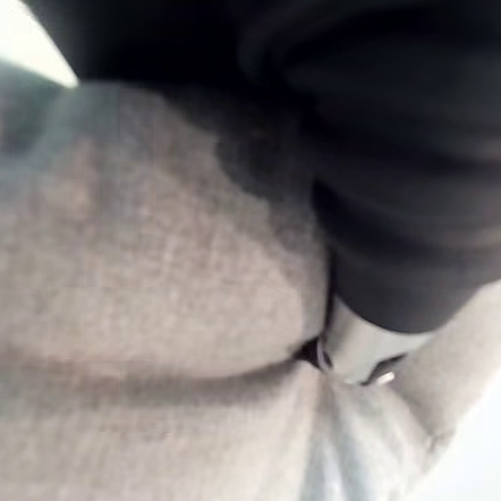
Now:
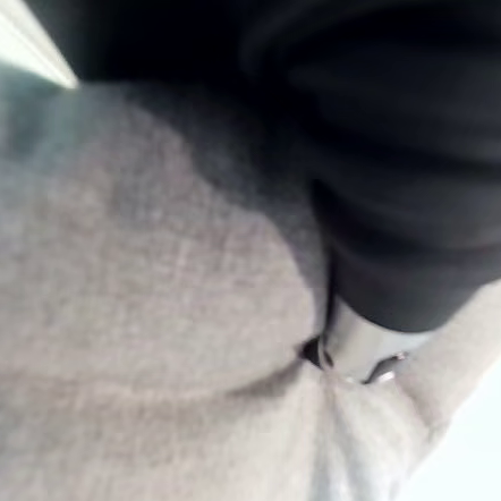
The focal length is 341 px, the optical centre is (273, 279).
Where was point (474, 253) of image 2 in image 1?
on the gripper
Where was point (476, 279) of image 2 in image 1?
on the gripper
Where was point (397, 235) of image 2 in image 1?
on the gripper
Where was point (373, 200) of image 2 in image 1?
on the gripper
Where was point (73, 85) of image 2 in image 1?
on the gripper
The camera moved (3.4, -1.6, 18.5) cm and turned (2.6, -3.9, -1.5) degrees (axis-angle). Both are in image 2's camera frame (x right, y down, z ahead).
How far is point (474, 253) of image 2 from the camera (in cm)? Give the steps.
In image 1: it moves with the camera, so can't triangulate
Depth by eye ≈ 6.4 cm
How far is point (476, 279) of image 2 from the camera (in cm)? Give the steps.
In image 1: it moves with the camera, so can't triangulate
Depth by eye ≈ 6.8 cm
